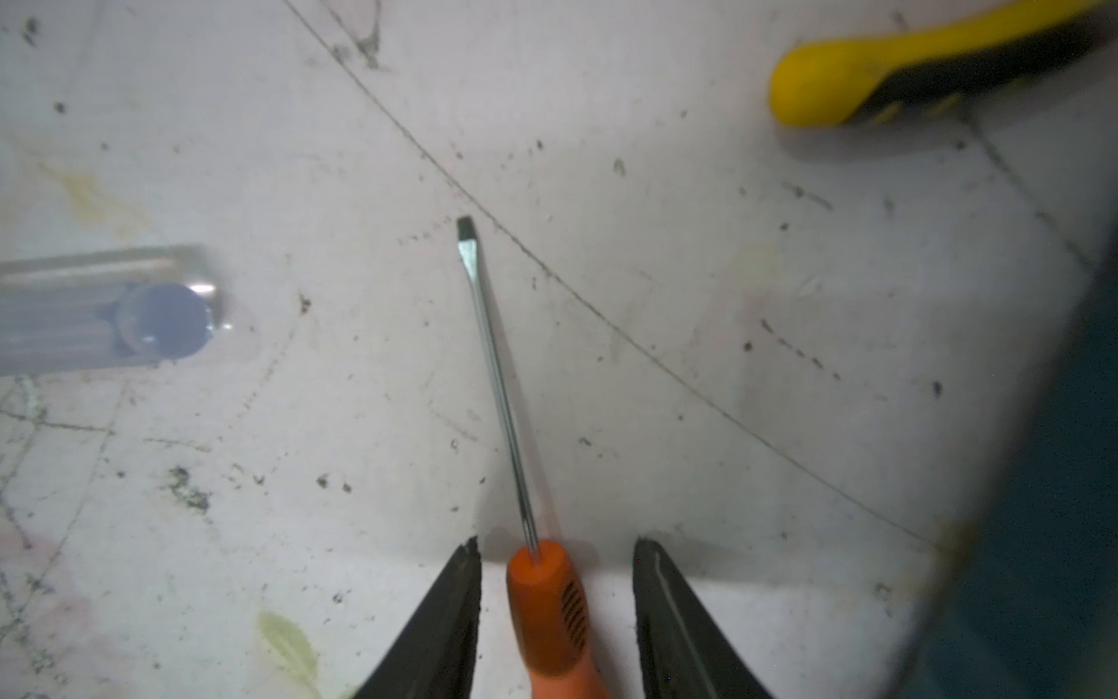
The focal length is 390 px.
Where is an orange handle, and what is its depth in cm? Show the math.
Position in the image: (545, 586)
Opposite edges: (516, 634), (588, 616)
Span in the image = √((588 - 516)² + (634 - 616)²) = 74 px
Real span ≈ 1.8 cm
Distance from the camera = focal length × real span / span in the image = 390 × 1.8 / 74 = 9.5 cm
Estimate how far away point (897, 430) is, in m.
0.09
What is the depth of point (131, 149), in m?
0.09
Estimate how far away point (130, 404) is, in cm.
10.0
